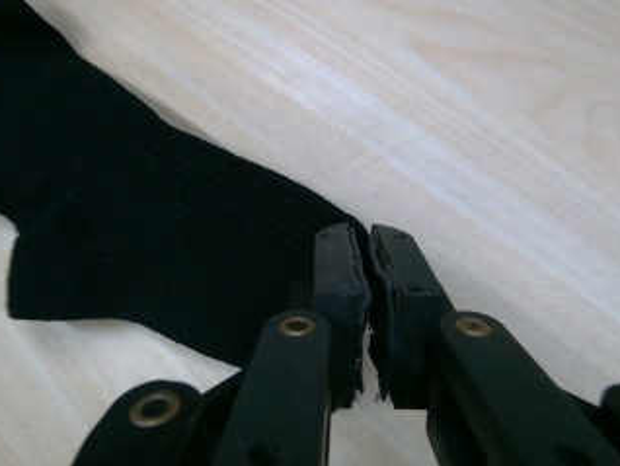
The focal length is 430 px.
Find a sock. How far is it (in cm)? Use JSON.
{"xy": [166, 229], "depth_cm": 16.5}
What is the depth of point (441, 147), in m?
0.171
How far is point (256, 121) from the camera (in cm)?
18.5
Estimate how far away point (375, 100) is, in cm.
18.1
